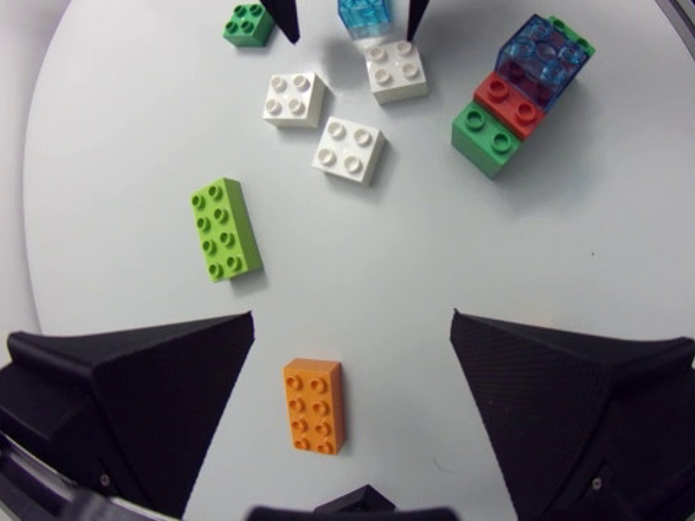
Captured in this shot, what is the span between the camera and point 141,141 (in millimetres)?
245

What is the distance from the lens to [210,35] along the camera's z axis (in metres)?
0.218

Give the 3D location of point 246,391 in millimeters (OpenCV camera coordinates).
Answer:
(-75, 99, 226)

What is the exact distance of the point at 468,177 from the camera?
17.2cm

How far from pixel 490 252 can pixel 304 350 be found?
13.0 centimetres

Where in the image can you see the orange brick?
(312, 408)

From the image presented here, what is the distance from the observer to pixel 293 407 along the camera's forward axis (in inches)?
7.57

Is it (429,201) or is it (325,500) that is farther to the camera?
(325,500)

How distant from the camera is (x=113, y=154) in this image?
26.0 centimetres

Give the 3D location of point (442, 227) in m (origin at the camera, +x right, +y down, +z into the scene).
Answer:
(0.053, -0.018, 0.179)

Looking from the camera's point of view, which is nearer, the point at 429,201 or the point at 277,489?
the point at 429,201

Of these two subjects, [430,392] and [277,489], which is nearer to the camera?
[430,392]

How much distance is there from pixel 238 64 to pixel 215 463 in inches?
13.61

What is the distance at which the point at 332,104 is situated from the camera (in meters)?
0.192

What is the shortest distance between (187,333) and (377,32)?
0.207m

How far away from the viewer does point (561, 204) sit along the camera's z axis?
0.515 feet

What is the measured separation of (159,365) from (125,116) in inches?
12.36

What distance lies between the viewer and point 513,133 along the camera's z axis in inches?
5.00
